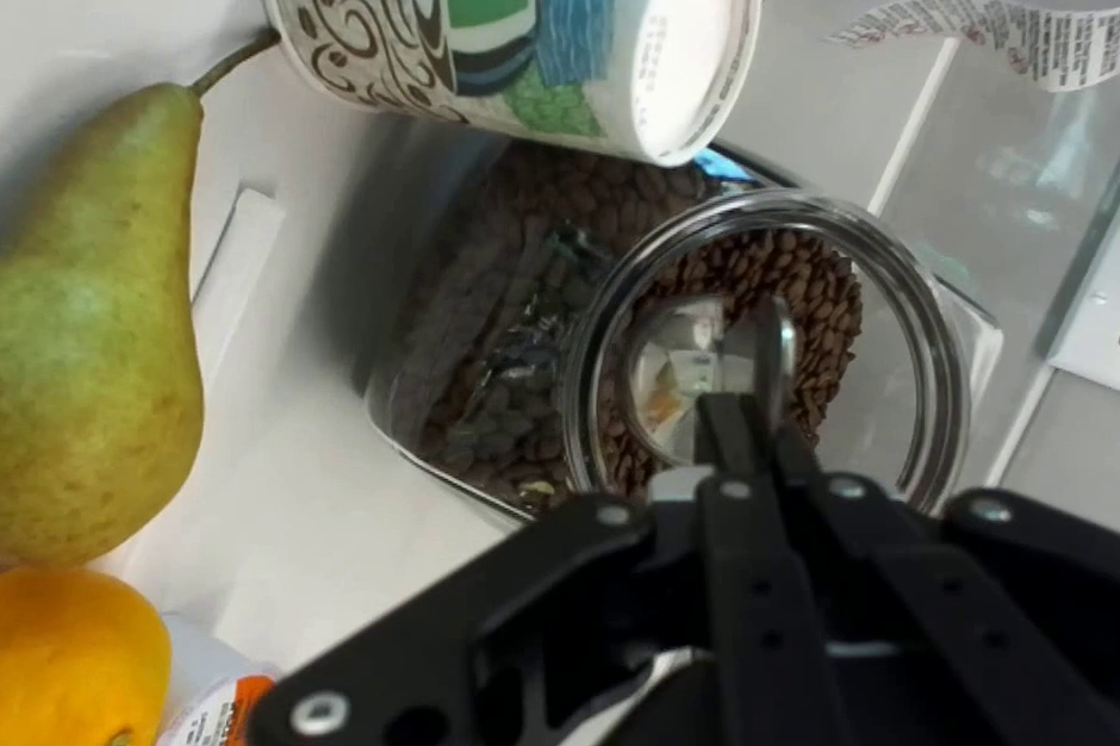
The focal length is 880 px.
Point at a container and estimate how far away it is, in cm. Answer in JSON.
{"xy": [599, 261], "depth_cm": 25.7}
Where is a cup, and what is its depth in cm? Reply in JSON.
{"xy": [552, 29], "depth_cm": 20.2}
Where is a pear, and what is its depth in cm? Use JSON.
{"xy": [38, 395], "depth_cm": 17.7}
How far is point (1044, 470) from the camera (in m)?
0.400
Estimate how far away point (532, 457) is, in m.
0.265
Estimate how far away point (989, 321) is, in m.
0.299
